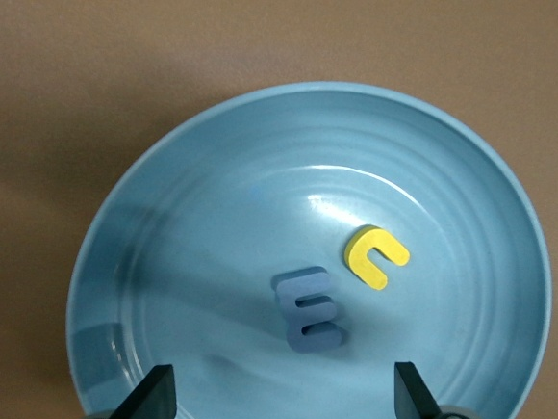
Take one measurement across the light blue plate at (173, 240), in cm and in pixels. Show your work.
Real size ~ 18.5 cm
Edges: (73, 272), (549, 272)
Size in the image = 549 - 73 = 476 px
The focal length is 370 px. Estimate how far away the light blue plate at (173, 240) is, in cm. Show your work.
Depth = focal length * real size / size in the image = 370 * 18.5 / 476 = 14.4 cm
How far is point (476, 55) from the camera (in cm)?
16.0
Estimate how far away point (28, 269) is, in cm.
15.3
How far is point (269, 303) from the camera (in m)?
0.166
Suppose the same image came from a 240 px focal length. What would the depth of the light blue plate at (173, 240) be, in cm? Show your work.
Depth = focal length * real size / size in the image = 240 * 18.5 / 476 = 9.3 cm
